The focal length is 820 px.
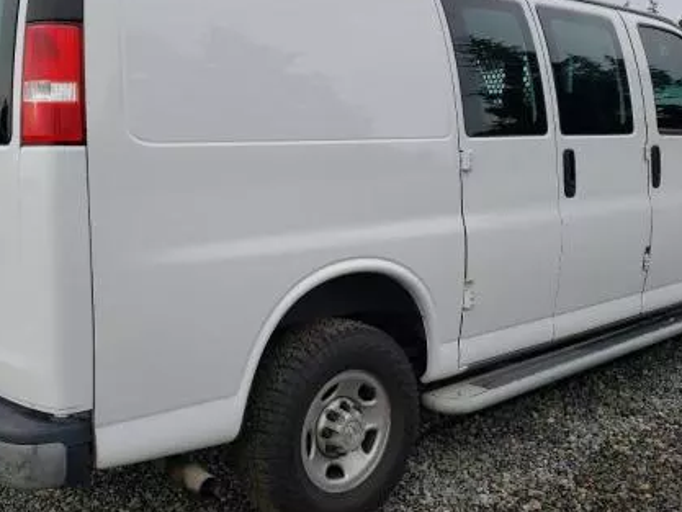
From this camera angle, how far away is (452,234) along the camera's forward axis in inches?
134

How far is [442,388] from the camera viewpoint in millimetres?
3634

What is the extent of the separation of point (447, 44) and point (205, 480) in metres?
1.99

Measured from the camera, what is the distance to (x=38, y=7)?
93.7 inches

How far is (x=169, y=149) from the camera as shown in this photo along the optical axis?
8.34 ft

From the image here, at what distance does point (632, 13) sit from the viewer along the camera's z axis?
183 inches

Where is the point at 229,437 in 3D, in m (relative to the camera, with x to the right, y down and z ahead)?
(-0.38, 0.62, 2.80)

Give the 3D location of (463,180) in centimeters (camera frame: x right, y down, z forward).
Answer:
(52, -32, 345)

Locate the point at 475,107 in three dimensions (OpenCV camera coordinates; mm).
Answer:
(573, -637, 3511)

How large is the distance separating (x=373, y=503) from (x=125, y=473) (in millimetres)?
1136

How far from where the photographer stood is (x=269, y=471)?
2.86m

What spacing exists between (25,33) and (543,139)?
2.35 metres

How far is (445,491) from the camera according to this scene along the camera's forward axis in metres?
3.51

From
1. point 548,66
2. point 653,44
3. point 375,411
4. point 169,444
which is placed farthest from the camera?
point 653,44

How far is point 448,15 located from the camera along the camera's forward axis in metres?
3.48

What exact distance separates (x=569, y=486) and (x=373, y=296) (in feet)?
3.98

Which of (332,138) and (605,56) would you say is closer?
(332,138)

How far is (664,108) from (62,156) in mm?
3508

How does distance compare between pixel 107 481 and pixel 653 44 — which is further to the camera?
pixel 653 44

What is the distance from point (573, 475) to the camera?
3.67m

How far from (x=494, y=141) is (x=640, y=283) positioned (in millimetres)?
1496

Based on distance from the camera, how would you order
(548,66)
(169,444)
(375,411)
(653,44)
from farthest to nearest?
(653,44), (548,66), (375,411), (169,444)
